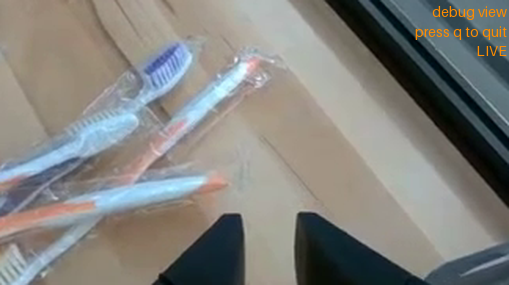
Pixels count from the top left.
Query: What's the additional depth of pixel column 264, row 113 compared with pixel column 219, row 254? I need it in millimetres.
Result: About 186 millimeters.
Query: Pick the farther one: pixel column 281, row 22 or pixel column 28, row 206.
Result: Pixel column 281, row 22.
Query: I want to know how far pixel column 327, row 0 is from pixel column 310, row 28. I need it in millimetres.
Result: About 27 millimeters.
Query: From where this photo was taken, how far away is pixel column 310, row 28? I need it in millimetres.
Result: About 307 millimeters.
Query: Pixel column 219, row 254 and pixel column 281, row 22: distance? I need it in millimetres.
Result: About 239 millimeters.
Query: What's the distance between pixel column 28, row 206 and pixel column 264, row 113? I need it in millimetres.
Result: About 123 millimeters.
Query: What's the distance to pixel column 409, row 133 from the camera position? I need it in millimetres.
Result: About 282 millimeters.
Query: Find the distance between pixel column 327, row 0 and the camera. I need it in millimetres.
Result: About 320 millimeters.
